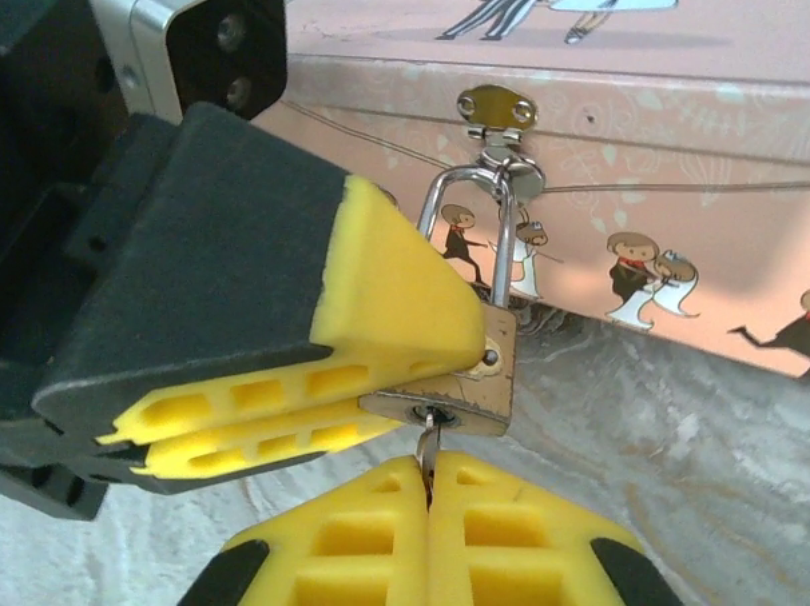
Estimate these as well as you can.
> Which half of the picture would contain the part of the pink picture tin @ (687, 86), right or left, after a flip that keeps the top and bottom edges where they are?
Left
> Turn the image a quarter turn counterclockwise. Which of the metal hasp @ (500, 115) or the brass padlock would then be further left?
The metal hasp
